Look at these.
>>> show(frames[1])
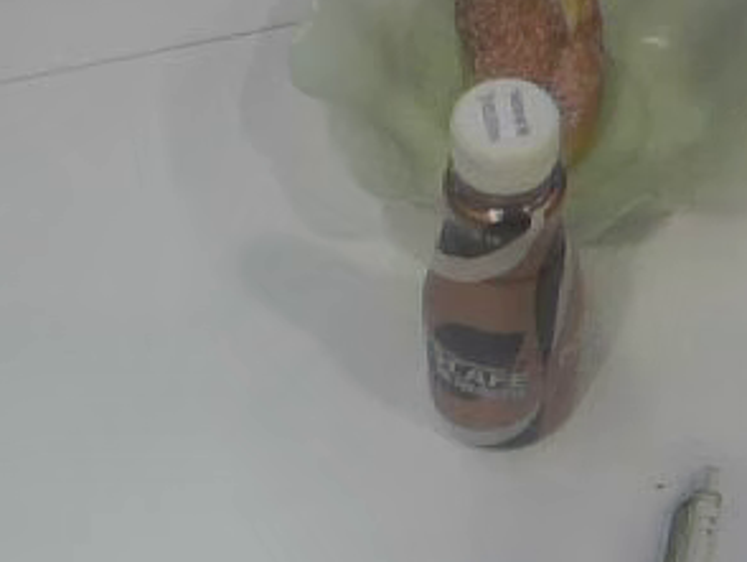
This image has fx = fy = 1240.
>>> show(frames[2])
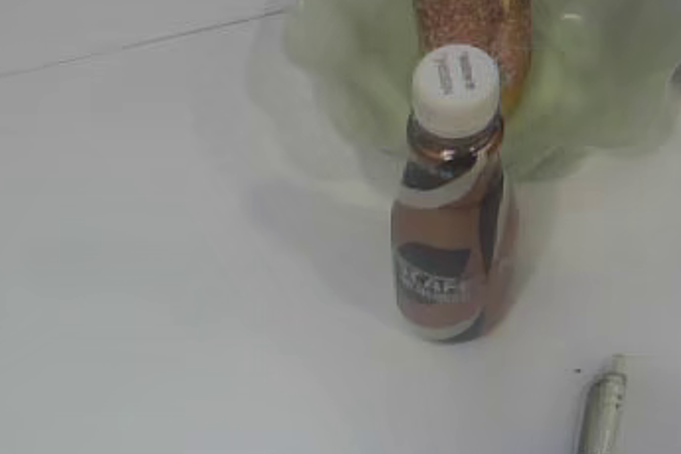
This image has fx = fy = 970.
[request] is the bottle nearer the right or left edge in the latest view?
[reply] right
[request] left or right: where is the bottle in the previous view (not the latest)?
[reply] right
